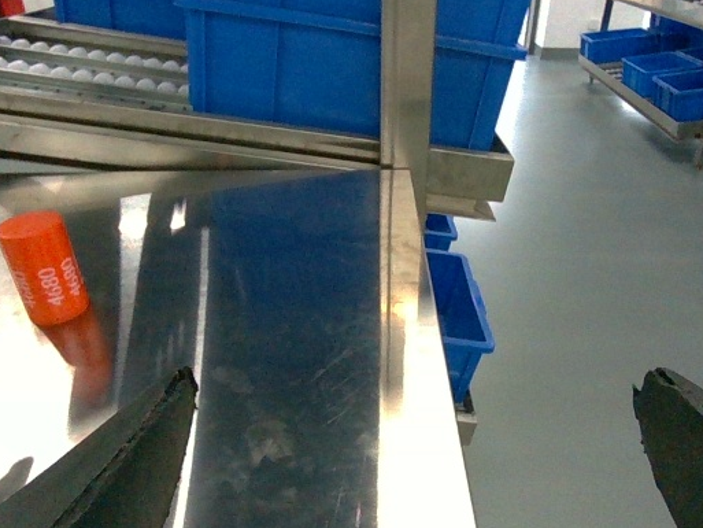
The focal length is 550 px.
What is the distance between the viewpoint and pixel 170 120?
0.761 meters

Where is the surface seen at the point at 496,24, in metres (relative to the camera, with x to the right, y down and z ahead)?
(0.193, -0.319, 0.718)

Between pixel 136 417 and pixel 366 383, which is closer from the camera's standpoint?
pixel 136 417

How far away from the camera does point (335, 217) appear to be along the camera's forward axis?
2.060 feet

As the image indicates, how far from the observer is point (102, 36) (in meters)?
1.132

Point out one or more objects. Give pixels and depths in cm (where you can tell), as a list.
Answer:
- capacitor (41, 269): 42.6 cm
- blue bin (458, 302)

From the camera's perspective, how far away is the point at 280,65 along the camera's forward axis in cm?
76.8

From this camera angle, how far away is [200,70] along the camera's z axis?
30.77 inches

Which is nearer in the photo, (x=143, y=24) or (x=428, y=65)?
(x=428, y=65)

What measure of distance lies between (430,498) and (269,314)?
213 mm

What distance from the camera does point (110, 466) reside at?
7.7 centimetres

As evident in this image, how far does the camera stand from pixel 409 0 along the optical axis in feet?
2.053

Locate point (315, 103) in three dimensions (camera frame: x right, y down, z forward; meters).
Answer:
(-0.052, -0.233, 0.792)

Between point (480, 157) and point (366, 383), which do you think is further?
point (480, 157)

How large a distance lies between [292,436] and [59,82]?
84.0cm

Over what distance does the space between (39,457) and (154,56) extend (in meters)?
0.991

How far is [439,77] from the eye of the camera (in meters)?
0.756

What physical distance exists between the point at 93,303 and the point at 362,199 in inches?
12.71
